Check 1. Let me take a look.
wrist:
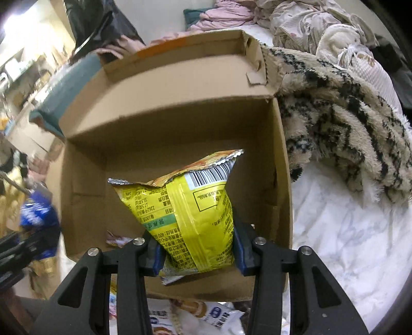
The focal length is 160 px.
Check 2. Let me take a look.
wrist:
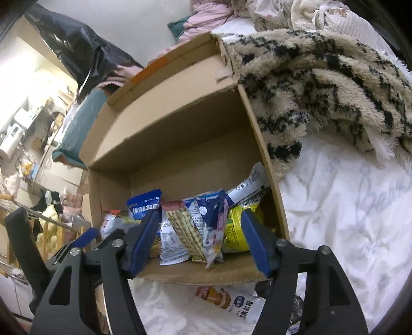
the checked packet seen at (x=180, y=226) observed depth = 0.17 m.
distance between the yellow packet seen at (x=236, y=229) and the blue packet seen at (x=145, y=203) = 0.15 m.
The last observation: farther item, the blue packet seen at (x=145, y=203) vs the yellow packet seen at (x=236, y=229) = The blue packet.
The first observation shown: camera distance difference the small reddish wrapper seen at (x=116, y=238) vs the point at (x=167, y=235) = 0.15 m.
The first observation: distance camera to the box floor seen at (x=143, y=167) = 0.25 m.
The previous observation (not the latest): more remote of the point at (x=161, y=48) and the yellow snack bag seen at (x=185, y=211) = The point at (x=161, y=48).
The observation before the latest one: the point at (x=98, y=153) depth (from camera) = 0.25 m.
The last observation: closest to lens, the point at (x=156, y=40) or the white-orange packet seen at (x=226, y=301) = The white-orange packet seen at (x=226, y=301).
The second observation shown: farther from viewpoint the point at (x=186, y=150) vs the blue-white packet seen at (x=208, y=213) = The point at (x=186, y=150).
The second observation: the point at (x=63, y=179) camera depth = 1.82 m.
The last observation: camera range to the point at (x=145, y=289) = 0.24 m.
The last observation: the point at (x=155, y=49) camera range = 1.11 m.
